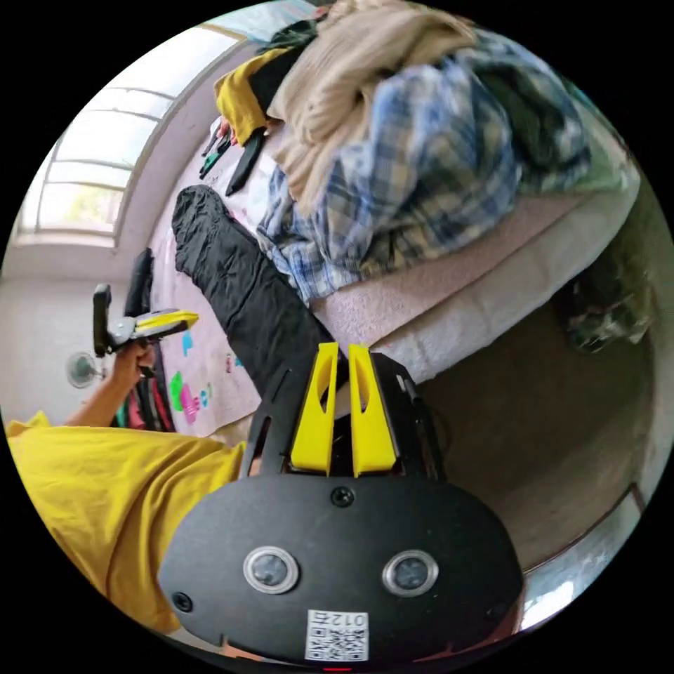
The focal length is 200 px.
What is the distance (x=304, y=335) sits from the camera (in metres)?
0.359

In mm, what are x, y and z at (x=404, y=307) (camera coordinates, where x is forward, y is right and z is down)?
(283, 99, -53)

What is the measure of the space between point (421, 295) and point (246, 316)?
0.384 meters

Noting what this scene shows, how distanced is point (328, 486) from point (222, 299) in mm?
585

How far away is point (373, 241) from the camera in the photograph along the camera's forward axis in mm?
288

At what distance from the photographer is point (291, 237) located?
37.9 cm

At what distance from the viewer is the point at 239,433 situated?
1.718 ft

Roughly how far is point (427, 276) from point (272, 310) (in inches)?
11.83

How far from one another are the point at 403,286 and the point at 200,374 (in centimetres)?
75.9

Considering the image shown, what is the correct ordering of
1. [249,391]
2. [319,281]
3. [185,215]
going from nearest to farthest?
[319,281] < [249,391] < [185,215]

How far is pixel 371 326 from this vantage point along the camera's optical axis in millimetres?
311

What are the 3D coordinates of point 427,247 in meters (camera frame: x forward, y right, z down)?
(0.245, 0.127, -0.136)

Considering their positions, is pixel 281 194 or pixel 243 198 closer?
pixel 281 194

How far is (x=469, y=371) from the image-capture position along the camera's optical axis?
3.500ft

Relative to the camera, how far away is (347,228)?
223mm

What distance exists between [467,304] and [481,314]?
25 millimetres

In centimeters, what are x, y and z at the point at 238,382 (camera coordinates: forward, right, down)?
(52.3, -29.0, 11.5)

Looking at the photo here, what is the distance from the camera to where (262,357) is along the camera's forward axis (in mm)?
419

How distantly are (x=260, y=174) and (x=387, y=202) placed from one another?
59.1cm

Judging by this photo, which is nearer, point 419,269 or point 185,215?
point 419,269

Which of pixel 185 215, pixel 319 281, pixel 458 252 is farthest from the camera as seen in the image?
pixel 185 215

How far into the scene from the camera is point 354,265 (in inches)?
11.90

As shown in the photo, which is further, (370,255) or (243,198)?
(243,198)
